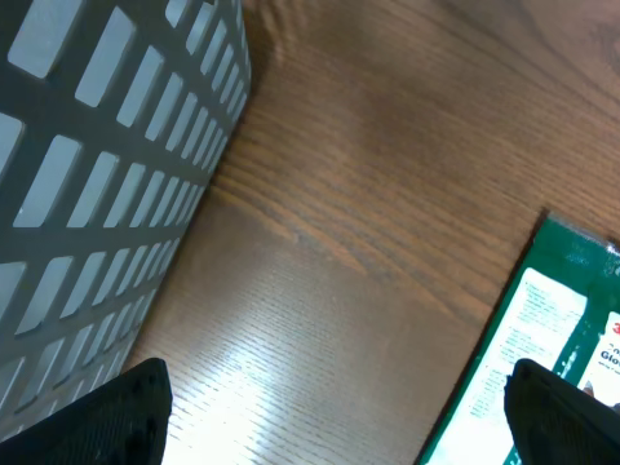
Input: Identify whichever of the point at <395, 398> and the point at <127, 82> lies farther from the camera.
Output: the point at <395, 398>
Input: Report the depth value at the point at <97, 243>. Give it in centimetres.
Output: 16 cm
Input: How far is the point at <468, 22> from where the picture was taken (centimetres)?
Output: 32 cm
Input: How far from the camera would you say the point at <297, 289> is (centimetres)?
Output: 32 cm
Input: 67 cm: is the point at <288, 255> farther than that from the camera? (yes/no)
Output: no
